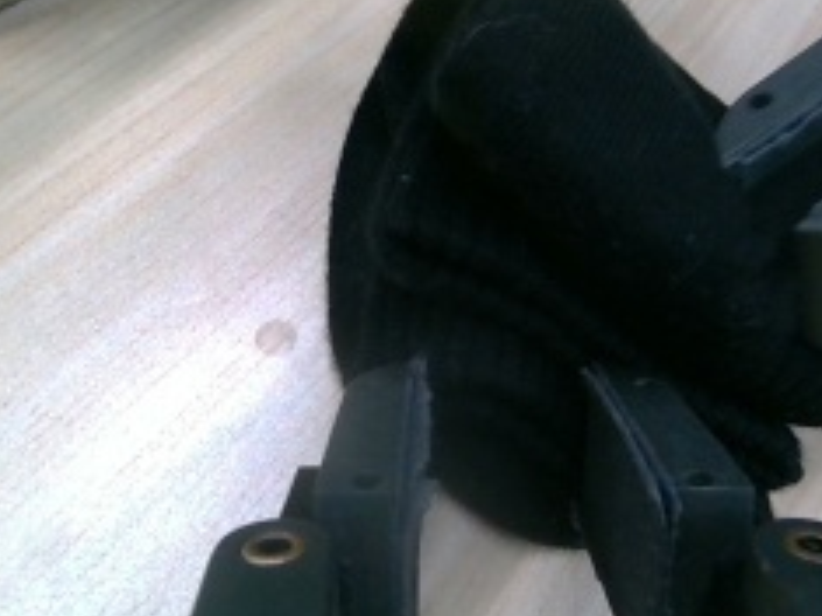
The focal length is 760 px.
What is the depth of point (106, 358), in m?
0.111
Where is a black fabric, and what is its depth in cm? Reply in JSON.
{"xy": [550, 246], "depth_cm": 8.2}
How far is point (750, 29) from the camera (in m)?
0.194
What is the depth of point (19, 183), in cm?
11.9
